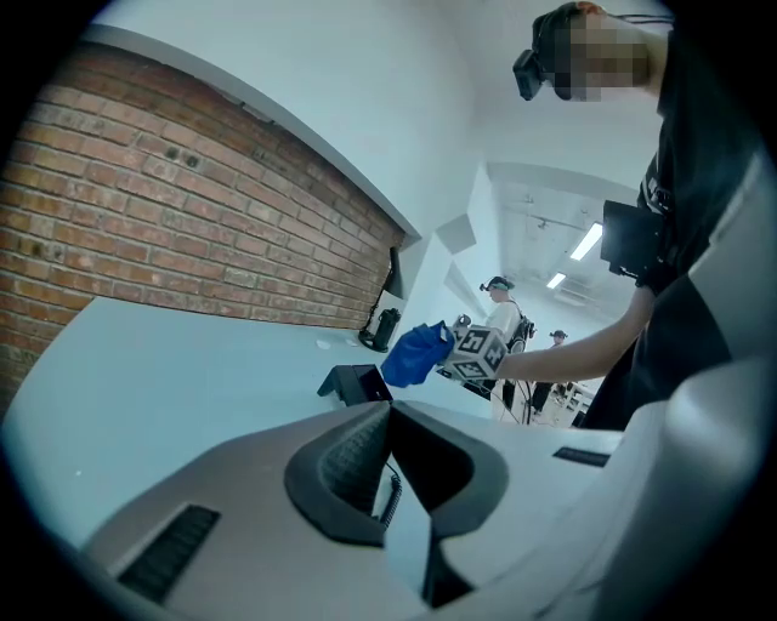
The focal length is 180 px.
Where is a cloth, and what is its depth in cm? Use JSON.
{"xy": [421, 348], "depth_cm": 36.7}
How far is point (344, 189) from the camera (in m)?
0.703
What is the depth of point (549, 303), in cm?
439.1
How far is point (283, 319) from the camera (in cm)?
70.7
